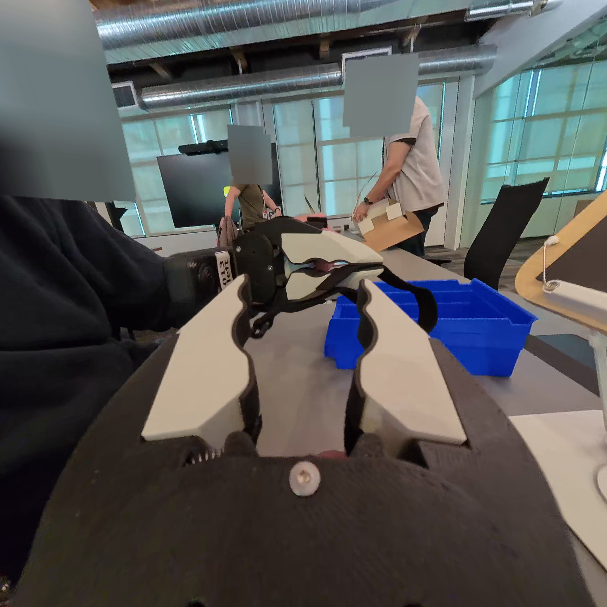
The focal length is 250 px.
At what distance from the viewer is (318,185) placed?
16.183 ft

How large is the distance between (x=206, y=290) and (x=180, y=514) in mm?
186

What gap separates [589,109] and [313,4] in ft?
16.23

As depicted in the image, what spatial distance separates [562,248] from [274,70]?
5.22 meters

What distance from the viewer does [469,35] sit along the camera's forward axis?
370.4 centimetres

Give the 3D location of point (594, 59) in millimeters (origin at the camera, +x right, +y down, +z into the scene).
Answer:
(4342, -3648, 3803)

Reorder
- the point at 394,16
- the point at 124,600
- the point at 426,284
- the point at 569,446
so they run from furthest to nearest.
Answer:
the point at 394,16 → the point at 426,284 → the point at 569,446 → the point at 124,600

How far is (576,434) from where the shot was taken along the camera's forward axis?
28.3 cm

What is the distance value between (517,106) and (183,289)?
6370mm

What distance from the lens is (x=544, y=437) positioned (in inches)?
11.20

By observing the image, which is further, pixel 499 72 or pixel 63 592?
pixel 499 72

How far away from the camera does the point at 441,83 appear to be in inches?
168.63

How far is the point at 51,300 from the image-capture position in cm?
29.6

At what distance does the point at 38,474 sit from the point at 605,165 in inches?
287.77

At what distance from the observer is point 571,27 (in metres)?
2.58

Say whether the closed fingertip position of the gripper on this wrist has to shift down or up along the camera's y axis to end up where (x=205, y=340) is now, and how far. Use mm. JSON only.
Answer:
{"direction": "down", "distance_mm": 28}

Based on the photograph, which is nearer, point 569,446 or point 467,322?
point 569,446

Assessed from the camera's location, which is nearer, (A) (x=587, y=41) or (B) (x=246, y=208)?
(B) (x=246, y=208)

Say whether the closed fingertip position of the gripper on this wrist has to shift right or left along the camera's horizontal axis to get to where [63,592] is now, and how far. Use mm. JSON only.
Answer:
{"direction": "left", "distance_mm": 36}

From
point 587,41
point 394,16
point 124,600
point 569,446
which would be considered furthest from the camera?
point 587,41

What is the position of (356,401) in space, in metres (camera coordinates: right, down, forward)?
(0.015, 0.029, 0.074)

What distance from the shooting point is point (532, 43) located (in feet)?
9.89

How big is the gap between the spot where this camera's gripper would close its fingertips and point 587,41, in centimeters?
575.2

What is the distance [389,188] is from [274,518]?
1961 mm

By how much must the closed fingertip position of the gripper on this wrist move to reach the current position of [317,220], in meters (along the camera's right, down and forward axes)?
(0.018, -0.094, 0.182)

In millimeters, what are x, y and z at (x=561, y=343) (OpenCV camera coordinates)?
(464, 72, 457)

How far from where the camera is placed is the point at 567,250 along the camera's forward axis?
262 mm
